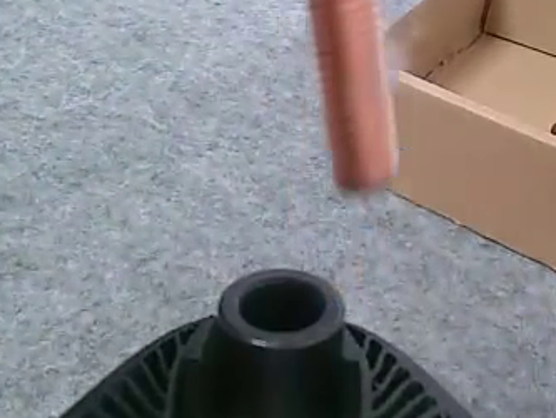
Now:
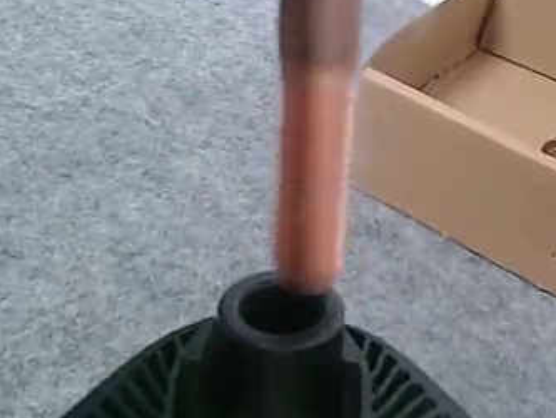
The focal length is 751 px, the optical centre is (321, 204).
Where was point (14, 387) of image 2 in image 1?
[34, 397]
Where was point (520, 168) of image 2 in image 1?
[528, 150]
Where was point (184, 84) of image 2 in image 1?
[189, 86]
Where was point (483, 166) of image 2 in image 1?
[491, 151]
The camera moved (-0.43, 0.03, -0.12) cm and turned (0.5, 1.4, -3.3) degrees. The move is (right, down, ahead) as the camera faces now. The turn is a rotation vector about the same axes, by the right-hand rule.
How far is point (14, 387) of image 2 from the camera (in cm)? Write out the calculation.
Match in image 1: (34, 397)
Lens distortion: small
With the camera's turn undone = (34, 397) rotated by (-0.5, -1.4, 3.3) degrees = (1, 388)
Parallax in x = 1 - 14 = -13 px
Pixels from centre = 1 - 321 = -320 px
Depth = (focal length · move right - pixels from centre · move ahead) / parallax = (751 · (-0.43) - (-320) · (-0.12)) / (-13) = (-322.93 - 38.4) / (-13) = -361.33 / (-13) = 27.8 cm
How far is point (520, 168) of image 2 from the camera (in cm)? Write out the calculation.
Match in image 1: (528, 150)
Lens distortion: small
With the camera's turn undone = (528, 150) rotated by (-0.5, -1.4, 3.3) degrees = (511, 168)
Parallax in x = 511 - 520 = -9 px, too small to triangulate
Depth ≈ 33.1 cm
